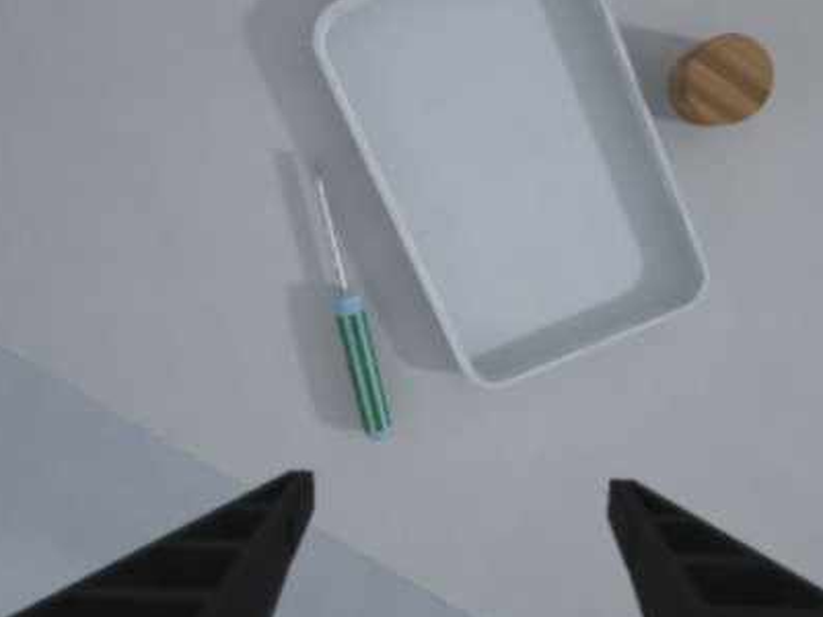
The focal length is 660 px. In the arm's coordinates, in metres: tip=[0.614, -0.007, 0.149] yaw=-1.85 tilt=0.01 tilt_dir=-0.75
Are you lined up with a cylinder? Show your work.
Cylinder: at (721, 81)
Spot straight below the gripper: (461, 306)
Gap right in the image ≈ 0.092 m
Gap up in the image ≈ 0.091 m
Image right, in the arm's axes = (cos(yaw), sin(yaw)) = (cos(-1.85), sin(-1.85)) = (-0.276, -0.961)
Image up, in the arm's axes = (-sin(yaw), cos(yaw)) = (0.961, -0.276)
Move = gap right * image right + gap up * image up = 0.092 * (-0.276, -0.961) + 0.091 * (0.961, -0.276) = (0.062, -0.114) m
Goal = tip + move = (0.614, -0.007) + (0.062, -0.114) = (0.676, -0.121) m
Distance to move = sqrt(0.062^2 + (-0.114)^2) = 0.130 m
Lined up (within 0.02 m)? 0.130 >= 0.02, so no
